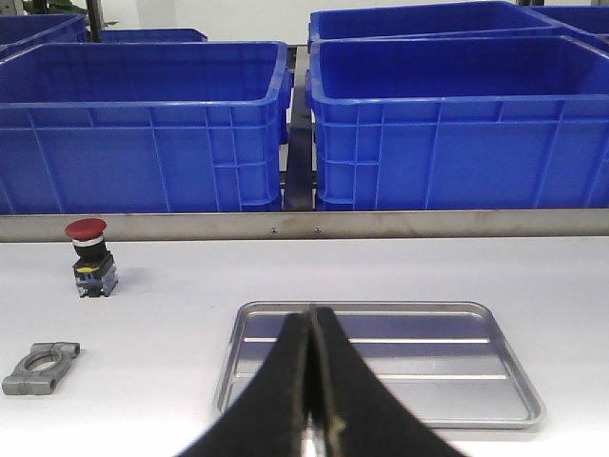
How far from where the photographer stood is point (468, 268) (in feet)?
1.73

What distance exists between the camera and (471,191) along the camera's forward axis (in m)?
0.59

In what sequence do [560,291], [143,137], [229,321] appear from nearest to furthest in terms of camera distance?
[229,321] → [560,291] → [143,137]

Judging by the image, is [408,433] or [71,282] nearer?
[408,433]

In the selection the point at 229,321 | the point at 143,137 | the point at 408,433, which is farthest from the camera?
the point at 143,137

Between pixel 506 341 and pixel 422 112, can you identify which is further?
pixel 422 112

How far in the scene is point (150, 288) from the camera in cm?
50.7

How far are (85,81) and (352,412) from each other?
2.902 feet

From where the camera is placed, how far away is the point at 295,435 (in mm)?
66

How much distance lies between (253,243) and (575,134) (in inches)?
15.76

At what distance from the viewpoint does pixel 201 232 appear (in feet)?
2.02

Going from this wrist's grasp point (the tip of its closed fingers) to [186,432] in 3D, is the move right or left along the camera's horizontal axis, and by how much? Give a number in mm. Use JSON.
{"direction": "left", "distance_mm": 84}

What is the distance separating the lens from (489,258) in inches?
21.42

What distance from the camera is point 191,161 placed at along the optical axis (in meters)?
0.57

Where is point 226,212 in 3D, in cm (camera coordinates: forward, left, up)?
(60.6, 9.7, 0.6)

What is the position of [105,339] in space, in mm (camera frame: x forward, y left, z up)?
(429, 178, -110)

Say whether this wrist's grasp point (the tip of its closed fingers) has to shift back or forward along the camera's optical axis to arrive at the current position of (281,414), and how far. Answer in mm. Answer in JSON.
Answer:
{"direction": "back", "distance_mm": 45}

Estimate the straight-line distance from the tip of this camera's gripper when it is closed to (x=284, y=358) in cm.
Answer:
2.9

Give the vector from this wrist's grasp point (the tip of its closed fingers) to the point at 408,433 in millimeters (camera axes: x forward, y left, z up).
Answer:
(-51, -12, 2)

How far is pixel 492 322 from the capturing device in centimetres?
42.6

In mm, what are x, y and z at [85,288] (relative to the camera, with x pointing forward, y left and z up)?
(488, 224, -73)

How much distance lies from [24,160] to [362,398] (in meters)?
0.61

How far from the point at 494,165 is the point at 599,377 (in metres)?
0.27

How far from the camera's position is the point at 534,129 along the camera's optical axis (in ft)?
1.77

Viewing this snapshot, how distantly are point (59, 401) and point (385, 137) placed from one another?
415 millimetres

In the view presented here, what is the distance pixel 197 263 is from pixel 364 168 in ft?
0.76

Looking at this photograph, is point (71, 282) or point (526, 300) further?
point (71, 282)
